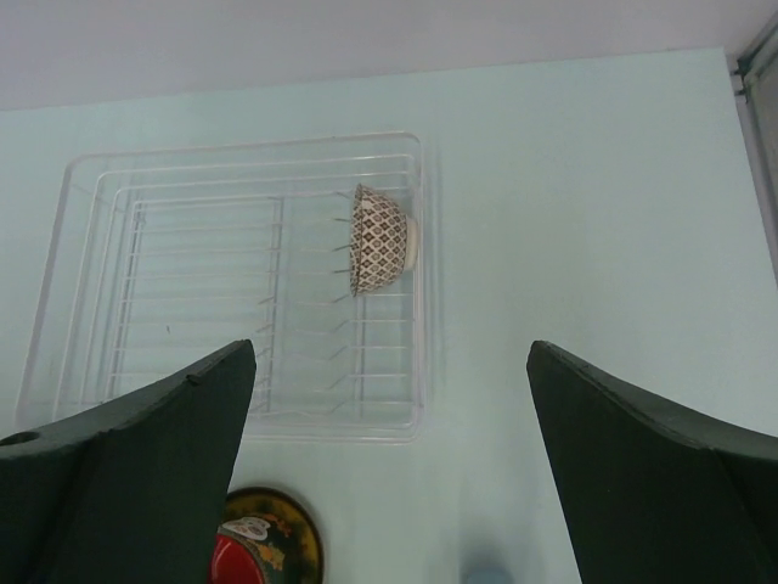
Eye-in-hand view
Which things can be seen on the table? Dish rack, bowl, cup, saucer, and a blurry bluish object
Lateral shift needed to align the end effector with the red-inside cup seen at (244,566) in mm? left 123 mm
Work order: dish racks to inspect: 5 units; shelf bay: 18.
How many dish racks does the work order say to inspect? The work order says to inspect 5 units.
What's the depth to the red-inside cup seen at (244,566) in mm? 392 mm
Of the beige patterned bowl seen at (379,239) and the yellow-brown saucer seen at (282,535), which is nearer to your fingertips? the beige patterned bowl
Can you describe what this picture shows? A gripper's two dark fingers reach over a pale table that holds a white wire rack with a patterned item in it, and some tableware sits near the bottom edge.
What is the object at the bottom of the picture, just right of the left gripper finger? A red-inside cup on a dark saucer
